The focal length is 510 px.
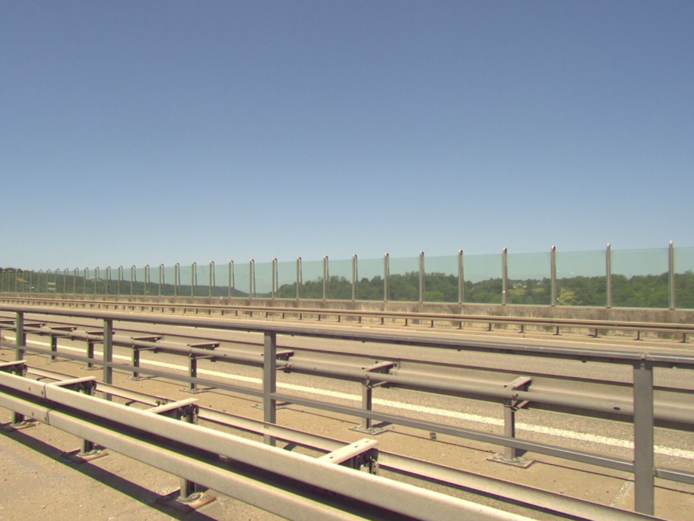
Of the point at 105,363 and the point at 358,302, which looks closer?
the point at 105,363

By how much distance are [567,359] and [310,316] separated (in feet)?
53.8

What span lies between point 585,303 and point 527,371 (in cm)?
1248

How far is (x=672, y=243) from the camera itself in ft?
67.4

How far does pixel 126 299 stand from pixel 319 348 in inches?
1253

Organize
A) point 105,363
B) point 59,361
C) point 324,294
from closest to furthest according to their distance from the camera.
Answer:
point 59,361
point 105,363
point 324,294

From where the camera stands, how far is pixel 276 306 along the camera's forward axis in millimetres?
31235

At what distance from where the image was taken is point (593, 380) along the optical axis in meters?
9.85

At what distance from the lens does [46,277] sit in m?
49.7

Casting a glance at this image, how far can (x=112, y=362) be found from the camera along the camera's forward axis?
10173 millimetres

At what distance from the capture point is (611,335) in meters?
21.3

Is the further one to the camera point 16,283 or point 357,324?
point 16,283

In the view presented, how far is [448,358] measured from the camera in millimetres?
12956

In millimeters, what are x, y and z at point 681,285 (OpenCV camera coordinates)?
(12075, 926, 20301)

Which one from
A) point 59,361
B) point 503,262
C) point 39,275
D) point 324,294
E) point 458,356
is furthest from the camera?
point 39,275

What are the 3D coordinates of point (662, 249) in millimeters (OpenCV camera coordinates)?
(11640, -361, 20713)

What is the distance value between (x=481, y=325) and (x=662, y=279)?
6921 millimetres

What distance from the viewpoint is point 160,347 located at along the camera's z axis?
731 cm

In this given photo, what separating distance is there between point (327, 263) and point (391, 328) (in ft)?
20.4

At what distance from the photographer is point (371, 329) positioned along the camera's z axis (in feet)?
83.0

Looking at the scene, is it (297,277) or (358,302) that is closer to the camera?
(358,302)

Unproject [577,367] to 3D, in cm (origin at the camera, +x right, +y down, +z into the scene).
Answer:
(506, 231, 1205)

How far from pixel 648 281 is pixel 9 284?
61265 millimetres
